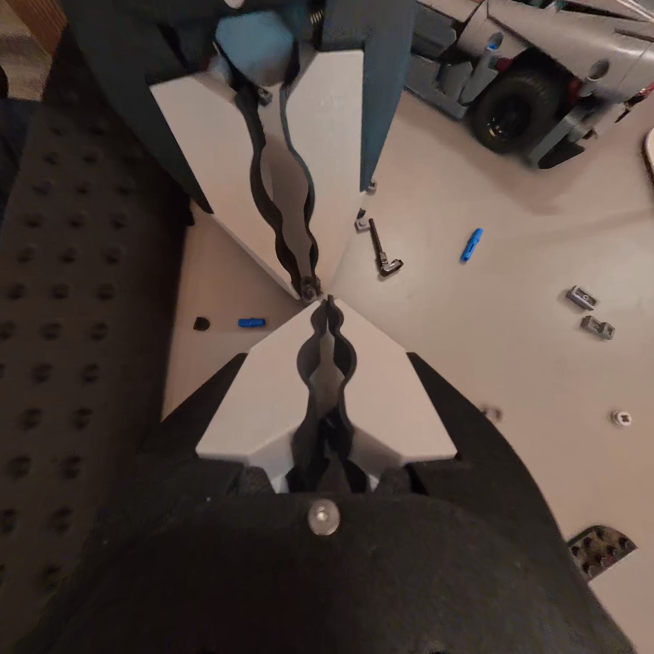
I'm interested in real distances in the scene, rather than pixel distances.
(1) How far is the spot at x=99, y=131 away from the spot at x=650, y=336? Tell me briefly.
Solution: About 36.5cm, straight-line.
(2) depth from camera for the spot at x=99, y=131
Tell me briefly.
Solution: Around 17.3cm.
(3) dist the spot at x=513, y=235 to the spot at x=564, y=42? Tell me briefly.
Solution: ~9.8cm
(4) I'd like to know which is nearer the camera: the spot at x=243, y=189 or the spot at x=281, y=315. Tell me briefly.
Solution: The spot at x=243, y=189.
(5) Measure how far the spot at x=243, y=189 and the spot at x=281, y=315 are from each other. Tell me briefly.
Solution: Roughly 7.8cm in a straight line.
